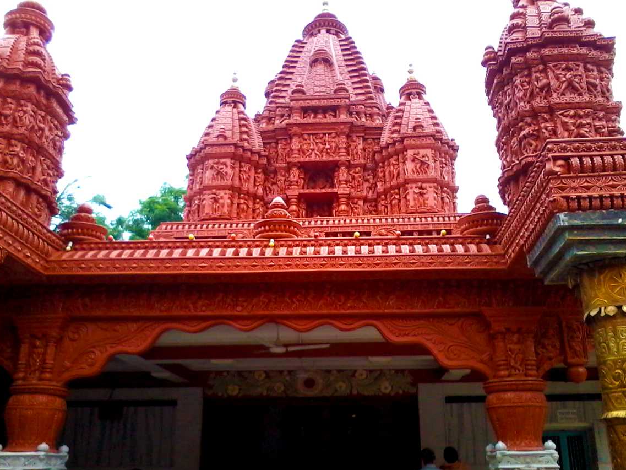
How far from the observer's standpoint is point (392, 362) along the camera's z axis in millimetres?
9211

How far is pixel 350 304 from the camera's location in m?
6.28

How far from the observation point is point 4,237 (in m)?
5.50

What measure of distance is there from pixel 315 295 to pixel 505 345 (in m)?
2.19

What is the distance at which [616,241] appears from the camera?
4458 millimetres

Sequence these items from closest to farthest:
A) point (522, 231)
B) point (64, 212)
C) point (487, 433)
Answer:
point (522, 231) → point (487, 433) → point (64, 212)

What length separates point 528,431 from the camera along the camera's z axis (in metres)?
5.84

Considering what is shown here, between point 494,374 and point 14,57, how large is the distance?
25.0 feet

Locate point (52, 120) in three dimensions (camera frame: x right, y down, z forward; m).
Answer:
(-3.82, -1.68, 8.09)

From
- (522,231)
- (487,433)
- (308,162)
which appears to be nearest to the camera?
(522,231)

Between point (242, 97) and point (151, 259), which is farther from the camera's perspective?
point (242, 97)

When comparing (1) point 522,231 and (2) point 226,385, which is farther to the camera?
(2) point 226,385

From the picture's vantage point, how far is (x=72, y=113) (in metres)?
8.51

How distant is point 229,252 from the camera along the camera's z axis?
6.40m

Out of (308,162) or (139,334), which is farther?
(308,162)

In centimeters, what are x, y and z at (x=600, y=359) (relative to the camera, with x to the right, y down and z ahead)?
(241, 104, 457)

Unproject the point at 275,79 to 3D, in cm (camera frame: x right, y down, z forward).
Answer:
(-165, -686, 2420)

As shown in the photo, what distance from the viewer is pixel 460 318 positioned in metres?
6.25

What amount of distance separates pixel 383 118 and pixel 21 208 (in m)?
19.0

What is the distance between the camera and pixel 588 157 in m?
4.54

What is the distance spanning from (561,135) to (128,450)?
8.95 m

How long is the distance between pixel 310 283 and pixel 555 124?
15.3 ft

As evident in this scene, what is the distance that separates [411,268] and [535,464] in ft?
7.84
